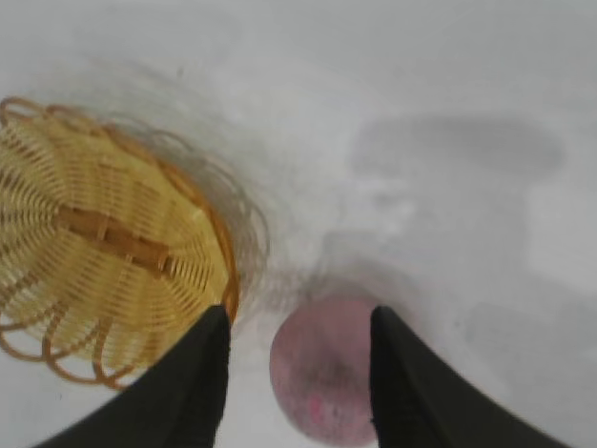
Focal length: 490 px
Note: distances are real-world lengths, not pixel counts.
How long would a straight line from the spot at pixel <144, 226> to the spot at pixel <366, 133> be?
Answer: Roughly 11.7cm.
How long would a straight line from the spot at pixel <295, 57> to the spot at pixel <557, 173> be?
Answer: Roughly 12.3cm.
How long would a straight line from the spot at pixel <450, 23> to the spot at pixel <282, 173> be?
Answer: Roughly 9.7cm.
Checking: how far is the spot at pixel <366, 133> from my camera right now?
Answer: Roughly 21.7cm.
Farther one, the spot at pixel <557, 173> or the spot at pixel <282, 173>?
Answer: The spot at pixel <282, 173>.
Does the spot at pixel <115, 356> sit beyond the 54cm mark from the camera?
Answer: No.
